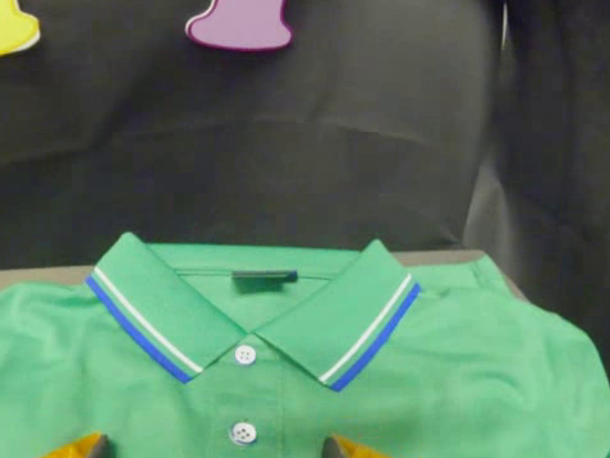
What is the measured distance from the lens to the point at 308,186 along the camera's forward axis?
0.668m

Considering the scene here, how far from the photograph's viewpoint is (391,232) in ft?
2.487

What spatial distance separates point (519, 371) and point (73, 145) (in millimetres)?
578

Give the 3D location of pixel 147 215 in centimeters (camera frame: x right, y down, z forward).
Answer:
(-23.8, -2.9, 61.3)

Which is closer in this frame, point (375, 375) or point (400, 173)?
point (375, 375)

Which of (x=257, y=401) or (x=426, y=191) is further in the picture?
(x=426, y=191)

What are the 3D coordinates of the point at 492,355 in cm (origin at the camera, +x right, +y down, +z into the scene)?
(10.2, 6.9, 19.6)

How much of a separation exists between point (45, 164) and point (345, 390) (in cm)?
54.2

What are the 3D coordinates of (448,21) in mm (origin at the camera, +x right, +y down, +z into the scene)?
(235, -376, 546)

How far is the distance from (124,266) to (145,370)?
78 mm

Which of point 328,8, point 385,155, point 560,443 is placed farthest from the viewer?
point 385,155

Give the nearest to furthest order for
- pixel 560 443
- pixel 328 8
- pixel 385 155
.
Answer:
pixel 560 443 < pixel 328 8 < pixel 385 155

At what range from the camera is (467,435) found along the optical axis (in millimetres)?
153

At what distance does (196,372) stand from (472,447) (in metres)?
0.130

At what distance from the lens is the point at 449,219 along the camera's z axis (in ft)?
2.512

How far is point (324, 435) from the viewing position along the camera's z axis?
14.8 centimetres

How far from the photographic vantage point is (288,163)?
63.8cm

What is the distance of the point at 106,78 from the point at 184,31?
12.4cm

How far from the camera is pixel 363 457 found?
0.394 ft

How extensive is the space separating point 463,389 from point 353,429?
0.061 m

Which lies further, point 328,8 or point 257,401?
point 328,8

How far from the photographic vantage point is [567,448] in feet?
0.492

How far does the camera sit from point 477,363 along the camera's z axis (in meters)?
0.189
